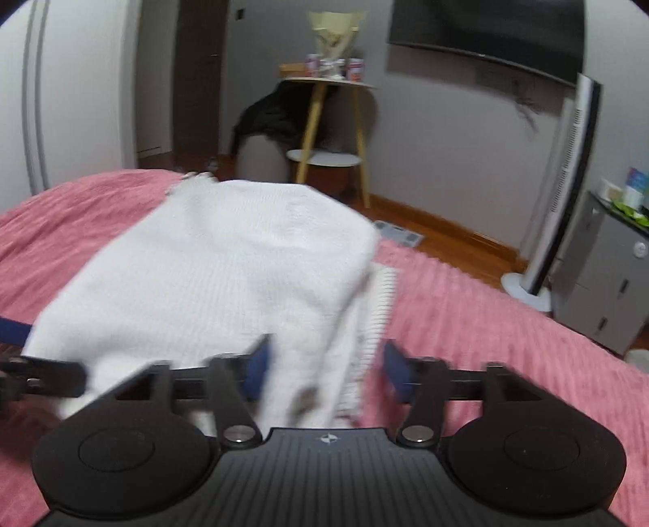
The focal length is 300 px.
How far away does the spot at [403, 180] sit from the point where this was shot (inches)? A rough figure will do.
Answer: 64 in.
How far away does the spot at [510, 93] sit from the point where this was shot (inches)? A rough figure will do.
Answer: 43 in.
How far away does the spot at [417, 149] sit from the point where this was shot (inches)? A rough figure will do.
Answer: 59 in.
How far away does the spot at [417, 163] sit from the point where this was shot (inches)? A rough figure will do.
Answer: 61 in.
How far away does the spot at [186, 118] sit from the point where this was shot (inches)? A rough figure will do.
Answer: 94 in.
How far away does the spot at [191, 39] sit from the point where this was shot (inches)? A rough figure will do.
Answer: 77 in.
